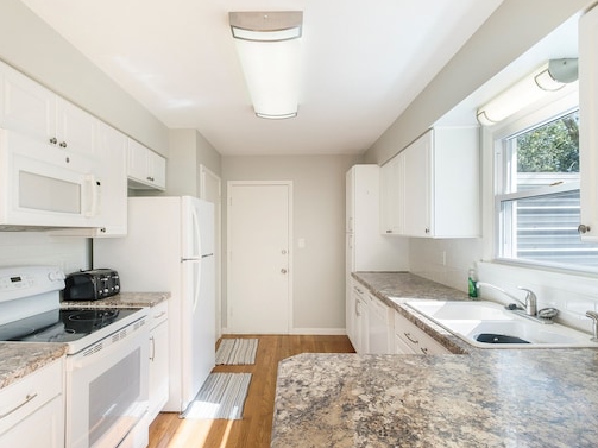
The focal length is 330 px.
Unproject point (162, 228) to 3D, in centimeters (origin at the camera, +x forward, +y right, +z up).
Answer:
(248, -107, -4)

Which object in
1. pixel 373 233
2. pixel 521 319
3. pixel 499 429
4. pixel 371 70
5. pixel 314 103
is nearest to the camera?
pixel 499 429

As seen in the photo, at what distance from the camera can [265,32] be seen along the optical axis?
157 cm

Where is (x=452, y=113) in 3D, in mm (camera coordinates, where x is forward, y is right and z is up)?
(2102, 945, 685)

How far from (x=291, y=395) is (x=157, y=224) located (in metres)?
2.01

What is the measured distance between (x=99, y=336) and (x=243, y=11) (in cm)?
170

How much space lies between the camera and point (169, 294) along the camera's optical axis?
95.5 inches

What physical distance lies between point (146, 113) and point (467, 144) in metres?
2.49

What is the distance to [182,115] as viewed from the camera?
9.27 feet

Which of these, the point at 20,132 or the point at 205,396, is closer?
the point at 20,132

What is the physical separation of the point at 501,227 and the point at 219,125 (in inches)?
96.9

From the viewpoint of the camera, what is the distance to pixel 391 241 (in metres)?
3.67

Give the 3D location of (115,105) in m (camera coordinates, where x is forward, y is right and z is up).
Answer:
(2.19, -1.26, 0.81)

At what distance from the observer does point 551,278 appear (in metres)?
1.73

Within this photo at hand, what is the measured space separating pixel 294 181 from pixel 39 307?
3051 mm

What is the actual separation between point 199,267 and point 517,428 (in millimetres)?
2312

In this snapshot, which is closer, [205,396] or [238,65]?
[238,65]

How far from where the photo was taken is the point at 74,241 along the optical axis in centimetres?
229

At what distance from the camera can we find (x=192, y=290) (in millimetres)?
2517

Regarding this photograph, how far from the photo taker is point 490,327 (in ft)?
5.88

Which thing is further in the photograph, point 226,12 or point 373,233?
point 373,233

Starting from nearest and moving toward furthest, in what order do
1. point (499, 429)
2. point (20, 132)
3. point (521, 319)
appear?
point (499, 429) < point (20, 132) < point (521, 319)

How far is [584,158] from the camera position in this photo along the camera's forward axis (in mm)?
1058
